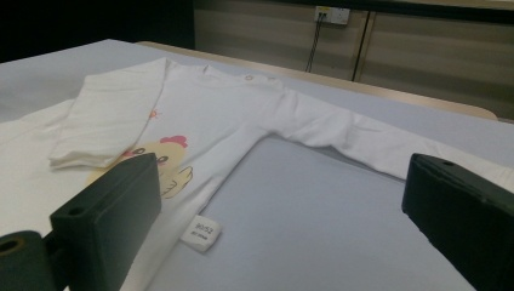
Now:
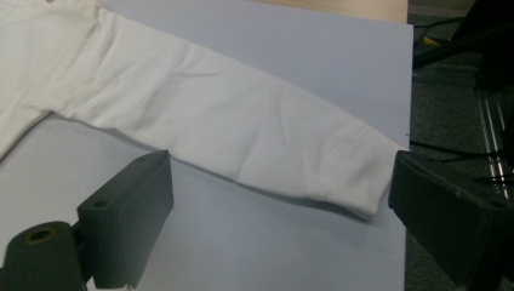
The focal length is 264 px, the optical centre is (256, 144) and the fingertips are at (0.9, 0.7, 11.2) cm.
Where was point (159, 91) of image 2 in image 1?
[348, 132]
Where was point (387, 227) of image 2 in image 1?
out of view
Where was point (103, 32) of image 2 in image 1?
[290, 98]
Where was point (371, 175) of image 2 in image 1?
out of view
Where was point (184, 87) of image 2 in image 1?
[362, 134]
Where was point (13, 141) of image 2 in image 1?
[254, 144]
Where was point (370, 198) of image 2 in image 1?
out of view
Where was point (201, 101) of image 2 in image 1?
[378, 142]
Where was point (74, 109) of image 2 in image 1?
[290, 134]
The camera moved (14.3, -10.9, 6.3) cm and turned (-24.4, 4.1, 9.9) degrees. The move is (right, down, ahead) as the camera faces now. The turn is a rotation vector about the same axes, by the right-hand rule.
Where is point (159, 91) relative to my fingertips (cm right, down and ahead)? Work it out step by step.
Match in image 1: (348, 132)
Lens distortion: small
With the camera's turn undone = (348, 132) rotated by (24.4, -4.1, -9.9) degrees = (324, -5)
Disparity in x = 324 − 159 = 165 px
Pixels from centre = 324 − 256 = 68 px
Depth = (focal length × move right − pixels from centre × move ahead) / disparity = (264 × 14.3 − 68 × 6.3) / 165 = (3775.2 − 428.4) / 165 = 3346.8 / 165 = 20.3 cm
Right of the camera = (x − centre x) × depth / focal length = (159 − 256) × 20.3 / 264 = -7.5 cm
Down from the camera = (y − centre y) × depth / focal length = (91 − 144) × 20.3 / 264 = -4.1 cm
From the fingertips = (right, down, depth) − fingertips = (-7.5, -4.1, 20.3) − (0.9, 0.7, 11.2) = (-8.4, -4.8, 9.1) cm
Would the fingertips close on that exact spot? no
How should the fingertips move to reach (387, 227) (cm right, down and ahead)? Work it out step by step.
Match in image 1: out of view, so can't triangulate
Depth by eye ≈ 14.9 cm
Right of the camera = (x − centre x) × depth / focal length = (387 − 256) × 14.9 / 264 = 7.4 cm
Down from the camera = (y − centre y) × depth / focal length = (227 − 144) × 14.9 / 264 = 4.7 cm
From the fingertips = (right, down, depth) − fingertips = (7.4, 4.7, 14.9) − (0.9, 0.7, 11.2) = (6.5, 4.0, 3.7) cm
Would the fingertips close on that exact spot? no
